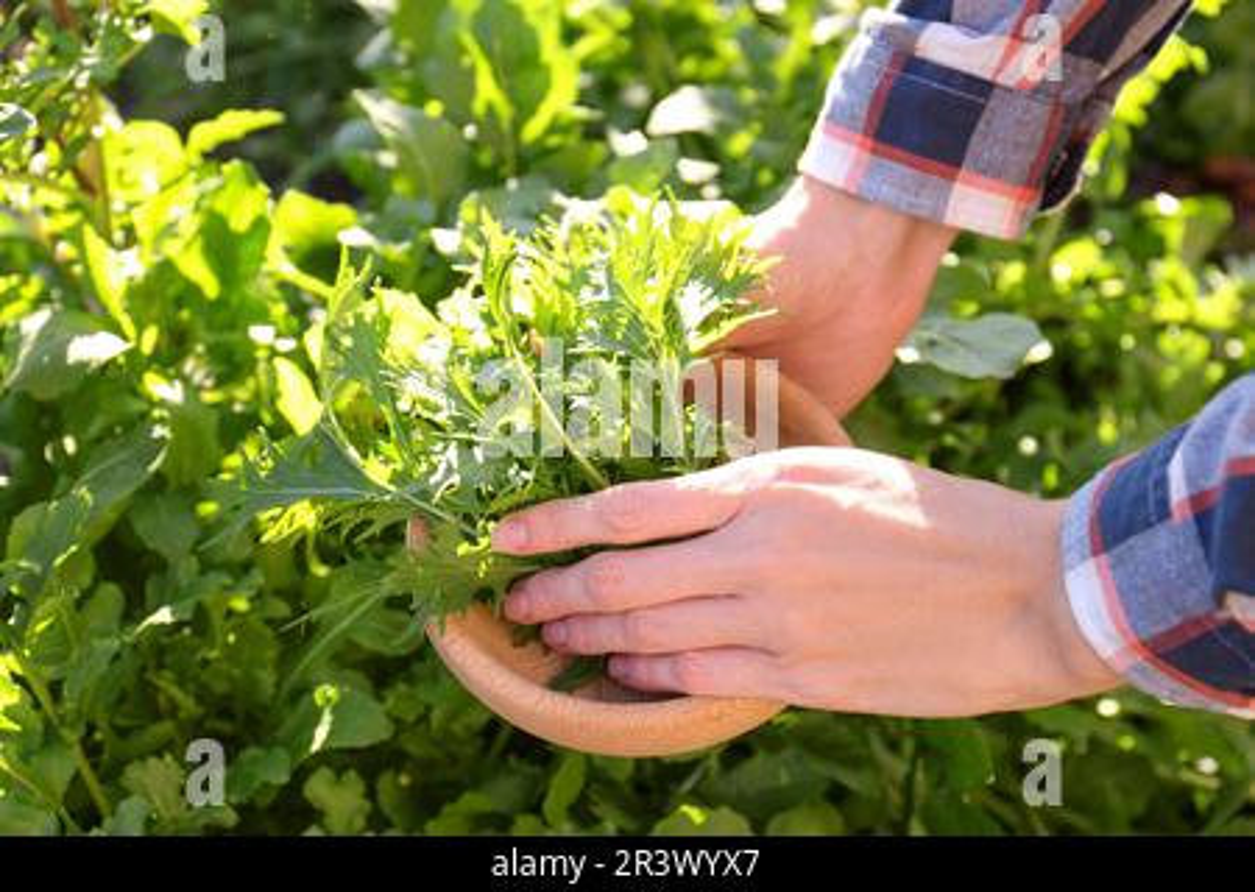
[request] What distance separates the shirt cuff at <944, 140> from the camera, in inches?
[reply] around 39.4 inches
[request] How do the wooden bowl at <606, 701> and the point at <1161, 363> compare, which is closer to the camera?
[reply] the wooden bowl at <606, 701>
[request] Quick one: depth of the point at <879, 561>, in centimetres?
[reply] around 85.4 centimetres
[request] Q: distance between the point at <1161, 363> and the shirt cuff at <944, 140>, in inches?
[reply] around 12.3 inches
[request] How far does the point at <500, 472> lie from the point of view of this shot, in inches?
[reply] around 35.5 inches
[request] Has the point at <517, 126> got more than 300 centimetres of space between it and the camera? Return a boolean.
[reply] false
